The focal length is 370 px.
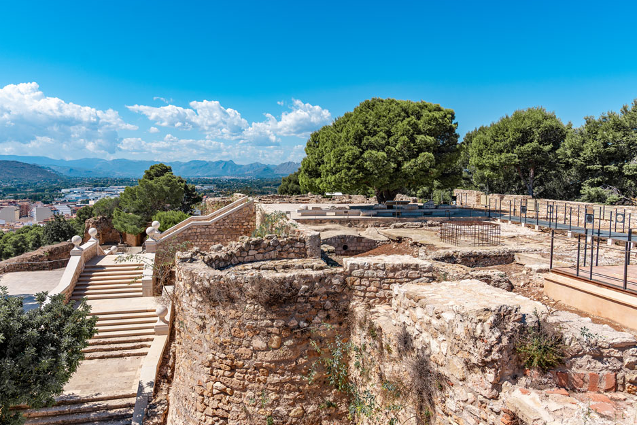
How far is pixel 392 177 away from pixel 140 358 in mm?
16965

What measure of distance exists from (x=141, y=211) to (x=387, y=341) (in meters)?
33.4

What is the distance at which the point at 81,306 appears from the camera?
7.18 metres

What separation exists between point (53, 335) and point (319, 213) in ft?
48.2

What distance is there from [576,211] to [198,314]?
20324 millimetres

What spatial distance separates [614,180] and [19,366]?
116ft

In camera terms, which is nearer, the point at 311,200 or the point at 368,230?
the point at 368,230

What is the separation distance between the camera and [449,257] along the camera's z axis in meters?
9.41

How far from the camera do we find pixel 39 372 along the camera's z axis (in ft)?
20.3

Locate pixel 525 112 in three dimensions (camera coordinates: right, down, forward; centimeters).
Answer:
(1804, -872, 3212)

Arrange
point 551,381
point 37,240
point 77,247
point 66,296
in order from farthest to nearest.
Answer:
point 37,240 → point 77,247 → point 66,296 → point 551,381

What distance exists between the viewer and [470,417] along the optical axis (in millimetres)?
3323

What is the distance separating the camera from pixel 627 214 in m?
16.1

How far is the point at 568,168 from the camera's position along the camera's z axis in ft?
103

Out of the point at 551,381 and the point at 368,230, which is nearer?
the point at 551,381

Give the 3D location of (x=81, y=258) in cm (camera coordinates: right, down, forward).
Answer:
(-951, 183, 1467)

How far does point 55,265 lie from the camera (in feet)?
58.1

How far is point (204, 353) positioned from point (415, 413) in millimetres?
2835

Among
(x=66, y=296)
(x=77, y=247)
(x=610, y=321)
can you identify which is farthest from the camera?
(x=77, y=247)

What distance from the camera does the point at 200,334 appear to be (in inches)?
199

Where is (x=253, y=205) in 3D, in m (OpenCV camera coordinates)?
(-3.85, -0.40, 21.81)

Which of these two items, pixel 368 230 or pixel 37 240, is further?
pixel 37 240

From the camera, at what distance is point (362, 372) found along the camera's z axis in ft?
15.7
